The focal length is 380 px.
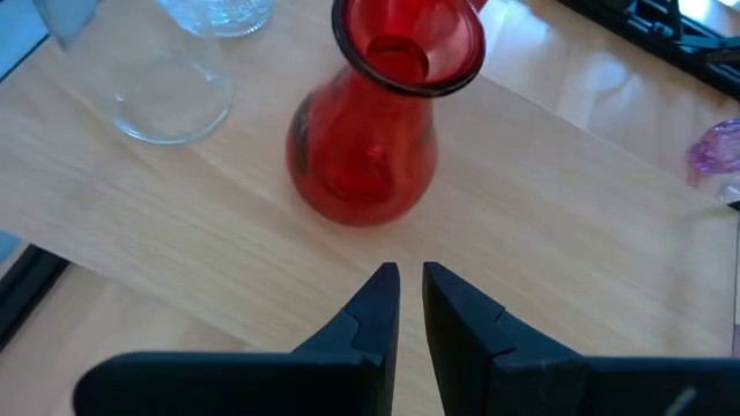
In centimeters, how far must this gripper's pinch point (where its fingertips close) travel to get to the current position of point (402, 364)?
8.0

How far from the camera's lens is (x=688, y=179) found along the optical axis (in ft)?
1.469

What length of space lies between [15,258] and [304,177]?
0.822ft

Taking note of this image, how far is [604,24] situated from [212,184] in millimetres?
552

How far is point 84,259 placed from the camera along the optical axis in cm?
15.6

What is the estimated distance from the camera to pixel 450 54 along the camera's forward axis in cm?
10.3

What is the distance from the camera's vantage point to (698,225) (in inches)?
9.24

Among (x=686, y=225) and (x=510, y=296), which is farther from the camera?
(x=686, y=225)

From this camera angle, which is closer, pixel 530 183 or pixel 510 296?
pixel 510 296

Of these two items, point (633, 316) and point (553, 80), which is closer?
point (633, 316)

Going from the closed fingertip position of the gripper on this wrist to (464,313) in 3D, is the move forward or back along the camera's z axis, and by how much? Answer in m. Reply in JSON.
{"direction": "back", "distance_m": 0.037}

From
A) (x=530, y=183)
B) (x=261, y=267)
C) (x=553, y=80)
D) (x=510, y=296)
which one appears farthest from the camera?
(x=553, y=80)

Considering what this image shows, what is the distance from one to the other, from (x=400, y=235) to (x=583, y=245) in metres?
0.108

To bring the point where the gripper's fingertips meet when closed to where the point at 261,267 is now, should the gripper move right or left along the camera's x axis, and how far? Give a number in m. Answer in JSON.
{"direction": "left", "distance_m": 0.061}

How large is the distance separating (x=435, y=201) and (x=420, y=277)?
1.66 inches

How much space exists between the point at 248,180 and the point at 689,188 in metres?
0.275

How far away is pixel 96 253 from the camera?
0.157 m

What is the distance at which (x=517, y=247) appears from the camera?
0.202 m

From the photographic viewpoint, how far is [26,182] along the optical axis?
0.160 metres

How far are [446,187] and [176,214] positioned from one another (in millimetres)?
135

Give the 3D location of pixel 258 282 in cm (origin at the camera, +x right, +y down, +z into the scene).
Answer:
(-5.2, 3.2, 16.8)

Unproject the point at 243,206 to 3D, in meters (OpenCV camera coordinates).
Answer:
(-0.062, -0.003, 0.177)

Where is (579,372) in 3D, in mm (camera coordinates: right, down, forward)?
(21, 16, 37)

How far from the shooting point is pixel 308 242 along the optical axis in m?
0.179

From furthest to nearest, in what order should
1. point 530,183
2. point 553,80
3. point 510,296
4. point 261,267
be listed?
point 553,80 → point 530,183 → point 510,296 → point 261,267

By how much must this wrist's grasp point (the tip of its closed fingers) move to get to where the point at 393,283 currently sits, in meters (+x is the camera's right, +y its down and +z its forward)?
(-0.005, -0.002, -0.021)

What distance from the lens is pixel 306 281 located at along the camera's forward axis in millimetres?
173
